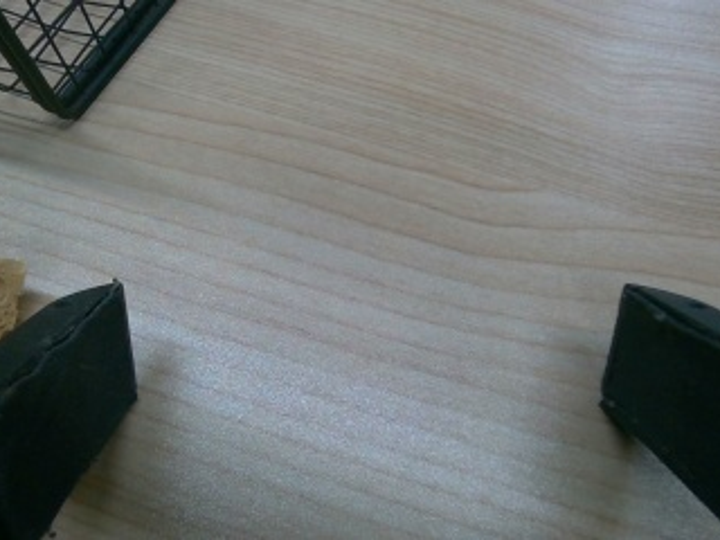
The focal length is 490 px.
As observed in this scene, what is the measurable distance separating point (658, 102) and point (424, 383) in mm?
102

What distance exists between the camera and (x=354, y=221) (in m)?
0.114

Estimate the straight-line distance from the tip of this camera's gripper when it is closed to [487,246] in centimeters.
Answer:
3.0

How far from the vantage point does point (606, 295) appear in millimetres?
109

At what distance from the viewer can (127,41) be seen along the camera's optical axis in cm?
13.4

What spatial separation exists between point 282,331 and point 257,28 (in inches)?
3.73

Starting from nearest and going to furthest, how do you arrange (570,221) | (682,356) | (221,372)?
(682,356) → (221,372) → (570,221)

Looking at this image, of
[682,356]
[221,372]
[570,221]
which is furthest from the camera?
[570,221]

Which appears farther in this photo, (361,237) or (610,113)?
(610,113)

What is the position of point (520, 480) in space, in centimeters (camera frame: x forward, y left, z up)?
(9.2, -2.9, -3.9)

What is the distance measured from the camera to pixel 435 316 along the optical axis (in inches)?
4.12

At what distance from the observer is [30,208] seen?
0.363 ft

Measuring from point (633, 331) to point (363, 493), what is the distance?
0.053m

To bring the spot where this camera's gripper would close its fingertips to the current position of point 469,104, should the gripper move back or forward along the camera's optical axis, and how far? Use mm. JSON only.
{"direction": "forward", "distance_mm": 19}

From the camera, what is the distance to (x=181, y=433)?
9.1 centimetres

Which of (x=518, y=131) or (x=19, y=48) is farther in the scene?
(x=518, y=131)

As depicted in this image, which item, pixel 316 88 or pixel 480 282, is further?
pixel 316 88

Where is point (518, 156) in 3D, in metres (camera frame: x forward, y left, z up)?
(0.125, -0.039, 0.028)

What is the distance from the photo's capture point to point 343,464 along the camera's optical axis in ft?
0.297

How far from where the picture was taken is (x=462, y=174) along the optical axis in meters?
0.122

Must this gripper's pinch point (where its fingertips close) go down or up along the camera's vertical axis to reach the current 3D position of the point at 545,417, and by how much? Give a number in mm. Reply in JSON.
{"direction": "down", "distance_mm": 22}

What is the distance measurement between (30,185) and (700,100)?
17.5 centimetres

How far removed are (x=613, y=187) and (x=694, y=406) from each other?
0.215 ft

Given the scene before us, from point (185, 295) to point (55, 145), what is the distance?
0.057m

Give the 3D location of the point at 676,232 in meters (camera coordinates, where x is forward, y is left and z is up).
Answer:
(0.118, -0.073, 0.009)

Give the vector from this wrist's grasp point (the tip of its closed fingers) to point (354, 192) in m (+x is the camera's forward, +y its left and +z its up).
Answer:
(0.005, 0.002, 0.025)

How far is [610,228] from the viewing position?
0.384ft
